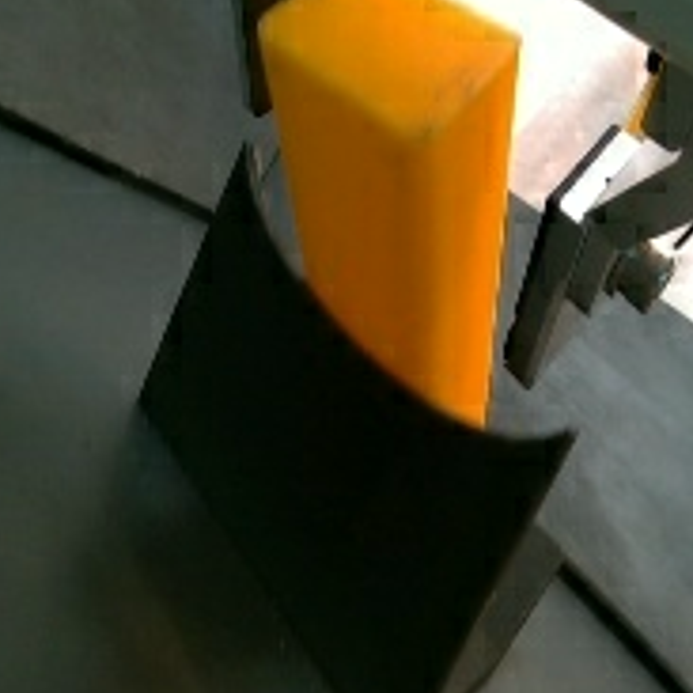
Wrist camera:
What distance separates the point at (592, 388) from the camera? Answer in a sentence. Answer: I'd say 0.400 metres.
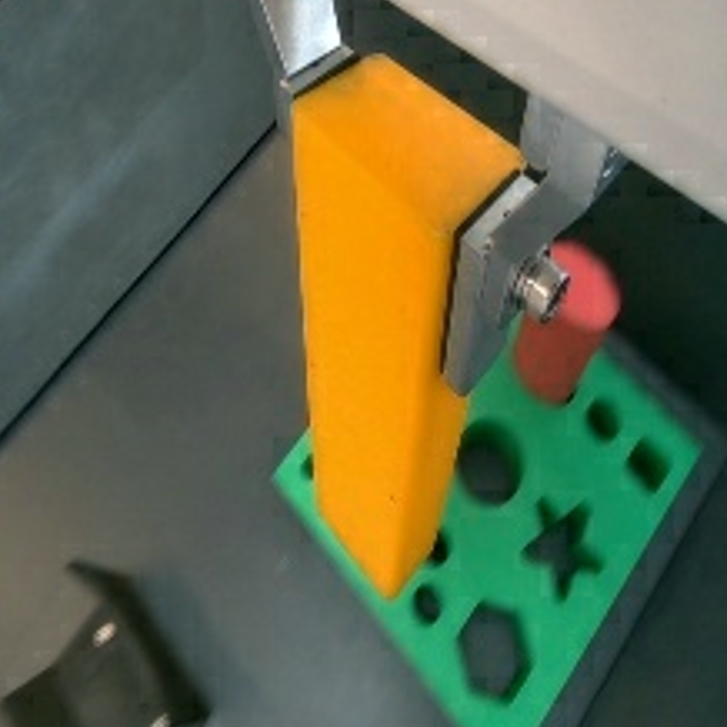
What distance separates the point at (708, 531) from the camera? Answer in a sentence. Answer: I'd say 0.396 metres.
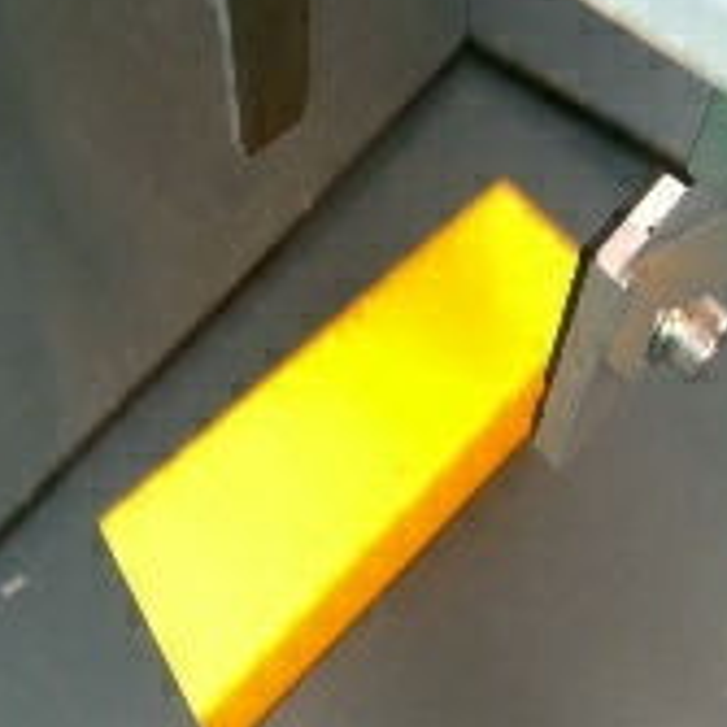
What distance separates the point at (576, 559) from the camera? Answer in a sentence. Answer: I'd say 0.201 metres.
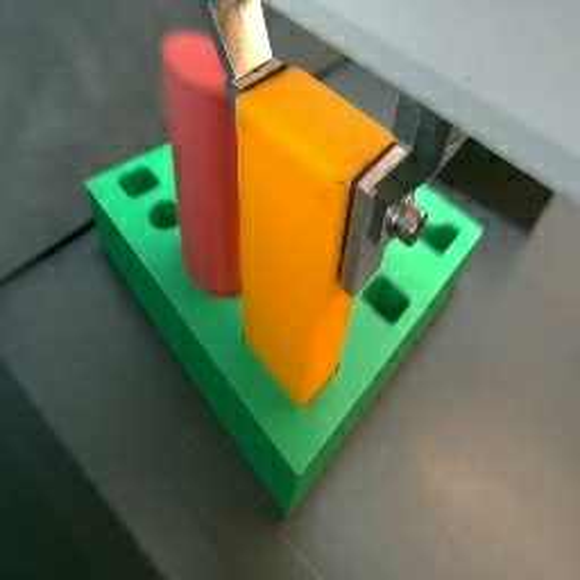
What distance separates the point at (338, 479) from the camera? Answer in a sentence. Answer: I'd say 0.223 metres.
